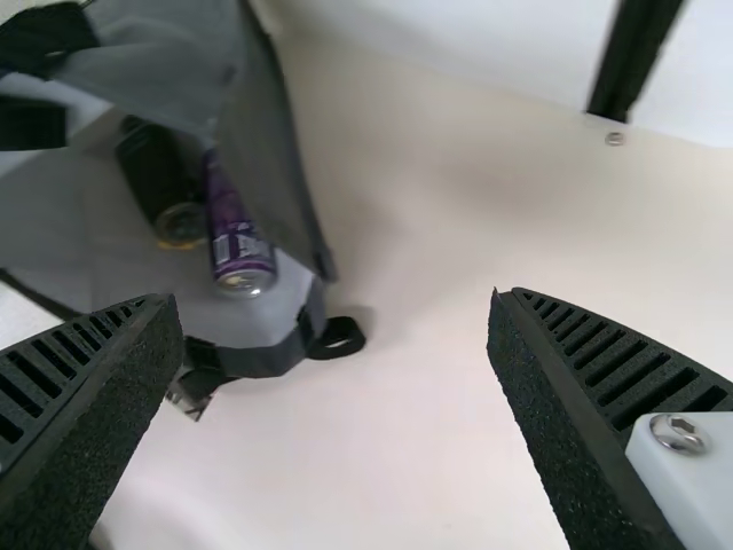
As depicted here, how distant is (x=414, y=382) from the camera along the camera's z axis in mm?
389

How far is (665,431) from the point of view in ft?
0.201

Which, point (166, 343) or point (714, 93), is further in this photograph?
point (714, 93)

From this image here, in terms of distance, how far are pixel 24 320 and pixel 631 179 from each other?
0.663m

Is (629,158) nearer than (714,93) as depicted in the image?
No

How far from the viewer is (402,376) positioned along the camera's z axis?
1.290 ft

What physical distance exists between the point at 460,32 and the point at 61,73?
0.342m

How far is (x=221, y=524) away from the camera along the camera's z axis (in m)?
0.391

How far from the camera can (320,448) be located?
0.391 meters

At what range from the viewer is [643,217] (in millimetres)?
386

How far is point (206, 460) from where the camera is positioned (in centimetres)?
41.3

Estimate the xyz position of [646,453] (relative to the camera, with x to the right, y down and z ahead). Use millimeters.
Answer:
(38, 24, 60)

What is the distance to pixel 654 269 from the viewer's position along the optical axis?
370 millimetres

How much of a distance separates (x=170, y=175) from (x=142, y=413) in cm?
41.2

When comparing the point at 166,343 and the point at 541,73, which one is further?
the point at 541,73

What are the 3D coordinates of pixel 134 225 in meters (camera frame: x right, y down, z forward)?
(-0.241, -0.051, 0.463)

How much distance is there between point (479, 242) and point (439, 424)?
16.5cm
